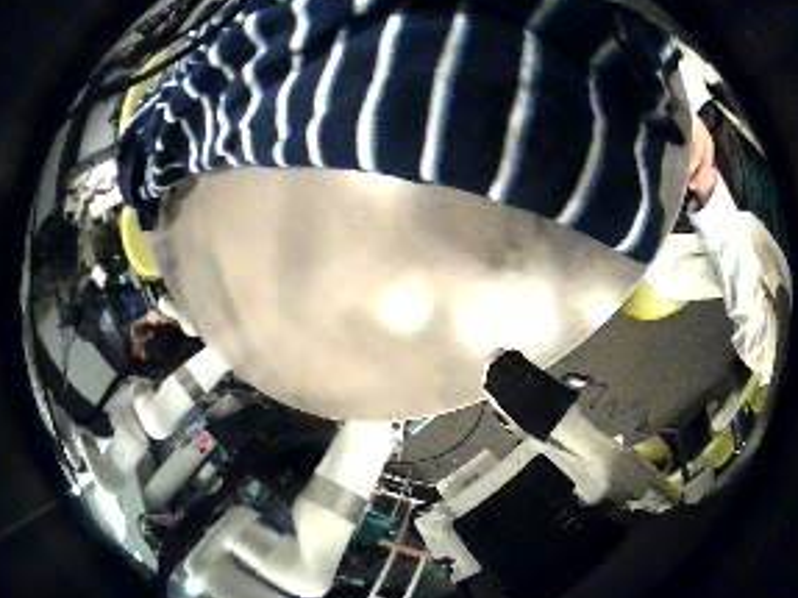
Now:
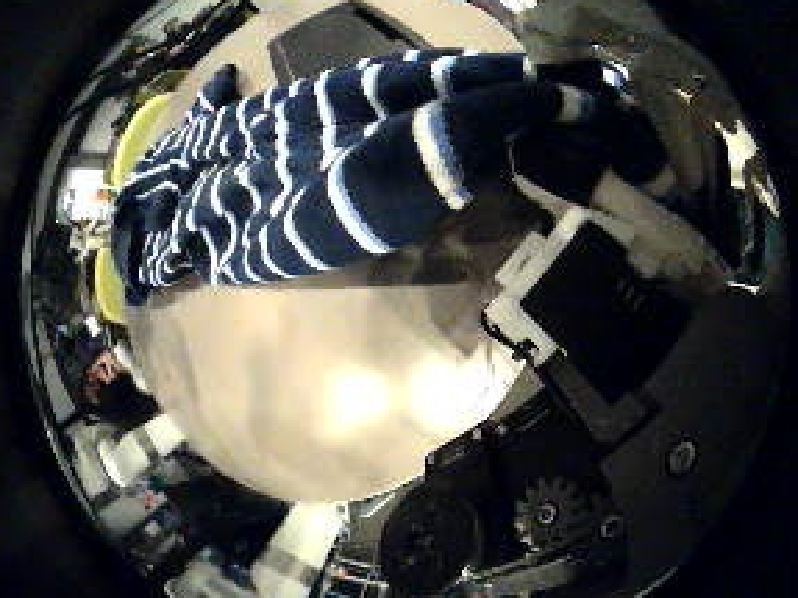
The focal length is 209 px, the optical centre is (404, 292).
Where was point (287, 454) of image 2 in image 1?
[339, 359]
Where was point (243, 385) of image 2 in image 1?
[278, 266]
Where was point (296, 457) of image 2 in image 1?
[350, 361]
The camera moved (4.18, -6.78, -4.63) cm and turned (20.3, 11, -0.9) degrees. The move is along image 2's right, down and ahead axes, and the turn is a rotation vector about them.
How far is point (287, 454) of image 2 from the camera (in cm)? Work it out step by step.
Same point in image 1: (339, 359)
Lens distortion: too large to triangulate
Depth by eye ≈ 17.1 cm
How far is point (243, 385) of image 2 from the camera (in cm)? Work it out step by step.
Same point in image 1: (278, 266)
Lens distortion: too large to triangulate
Depth by eye ≈ 16.7 cm
